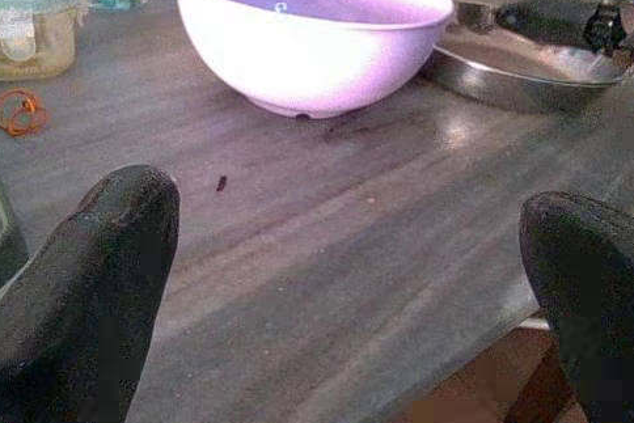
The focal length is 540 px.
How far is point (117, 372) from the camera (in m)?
0.07
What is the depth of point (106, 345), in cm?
6.8
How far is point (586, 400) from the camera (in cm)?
8.1
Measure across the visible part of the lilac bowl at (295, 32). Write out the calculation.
Actual span ≈ 11.7 cm
Opposite edges: (181, 14), (428, 53)
Apparent span = √((428 − 181)² + (53 − 14)²) = 250 px
